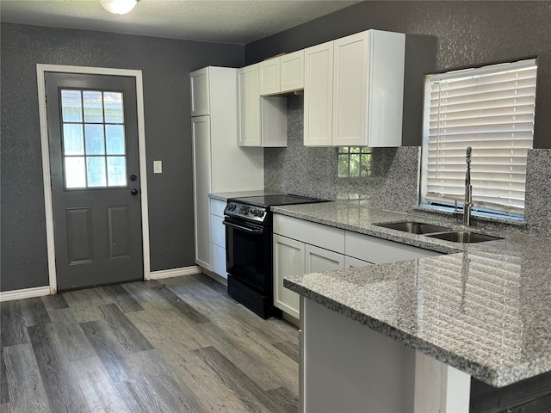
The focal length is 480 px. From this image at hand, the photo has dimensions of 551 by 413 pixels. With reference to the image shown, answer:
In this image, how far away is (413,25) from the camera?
316 centimetres

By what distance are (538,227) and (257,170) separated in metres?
2.96

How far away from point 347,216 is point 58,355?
2108 millimetres

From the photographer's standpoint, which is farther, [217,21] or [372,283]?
[217,21]

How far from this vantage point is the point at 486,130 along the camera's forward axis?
2756 millimetres

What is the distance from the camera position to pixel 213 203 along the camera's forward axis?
462 centimetres

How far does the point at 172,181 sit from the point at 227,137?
76cm

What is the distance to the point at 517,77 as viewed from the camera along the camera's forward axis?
2.56m

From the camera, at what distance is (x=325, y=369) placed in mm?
1491

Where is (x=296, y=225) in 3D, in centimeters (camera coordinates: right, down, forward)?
(15, 14, 344)

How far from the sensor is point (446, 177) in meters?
3.04

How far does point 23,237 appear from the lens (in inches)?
169

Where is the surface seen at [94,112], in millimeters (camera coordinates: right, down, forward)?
(-1699, -884, 4484)

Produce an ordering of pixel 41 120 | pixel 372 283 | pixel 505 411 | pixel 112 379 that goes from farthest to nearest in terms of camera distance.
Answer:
pixel 41 120, pixel 112 379, pixel 372 283, pixel 505 411

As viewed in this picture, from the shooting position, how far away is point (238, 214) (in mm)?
3996

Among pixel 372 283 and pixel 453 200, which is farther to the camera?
pixel 453 200

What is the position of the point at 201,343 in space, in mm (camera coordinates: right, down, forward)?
(-516, 952, 3314)

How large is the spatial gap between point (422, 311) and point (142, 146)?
12.9ft

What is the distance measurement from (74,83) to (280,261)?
99.9 inches

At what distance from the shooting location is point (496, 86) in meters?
2.69

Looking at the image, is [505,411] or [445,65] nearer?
[505,411]

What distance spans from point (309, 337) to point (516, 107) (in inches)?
72.3

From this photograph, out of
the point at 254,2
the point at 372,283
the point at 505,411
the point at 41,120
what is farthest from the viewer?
the point at 41,120
